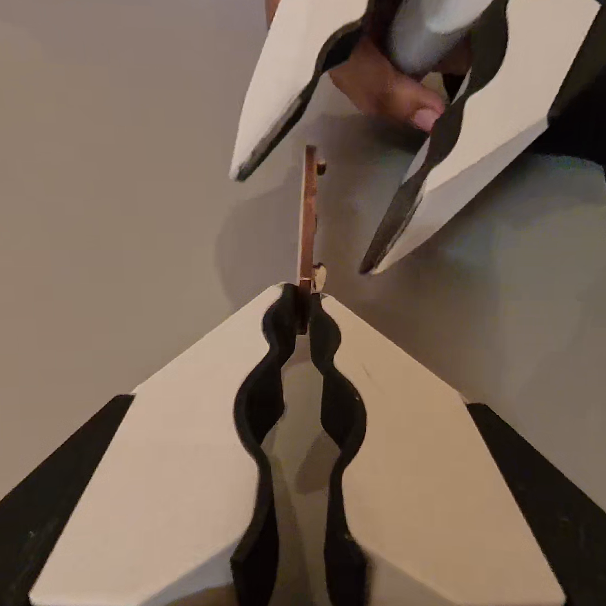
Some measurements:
Is it pixel (463, 124) or pixel (506, 234) that's closer to the camera?
Answer: Pixel (463, 124)
nearer the camera? pixel (8, 32) or pixel (249, 525)
Answer: Pixel (249, 525)
What's the depth to pixel (382, 476)?
Answer: 7.9 cm
Judging from the image, how far is pixel (387, 542) from pixel (506, 234)?
Answer: 21.6 cm
depth check: pixel (436, 220) beyond pixel (387, 542)? Reply YES or NO.
Answer: YES
